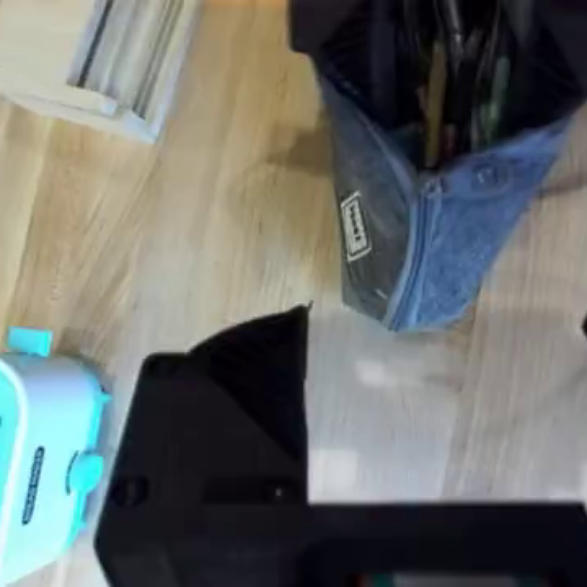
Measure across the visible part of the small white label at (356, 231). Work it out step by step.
Physical size ≈ 3.6 cm
Edge pixels: (352, 195), (359, 258)
Size in the image = √((359 − 352)² + (258 − 195)²) = 63 px
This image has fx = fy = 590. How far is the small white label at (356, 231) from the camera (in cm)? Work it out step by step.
Depth = focal length × physical size ÷ size in the image = 590 × 3.6 ÷ 63 = 33.7 cm
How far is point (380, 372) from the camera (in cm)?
37.1
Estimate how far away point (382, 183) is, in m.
0.301
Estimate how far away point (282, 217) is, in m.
0.397
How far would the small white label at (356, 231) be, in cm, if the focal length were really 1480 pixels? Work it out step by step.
Depth = focal length × physical size ÷ size in the image = 1480 × 3.6 ÷ 63 = 84.6 cm
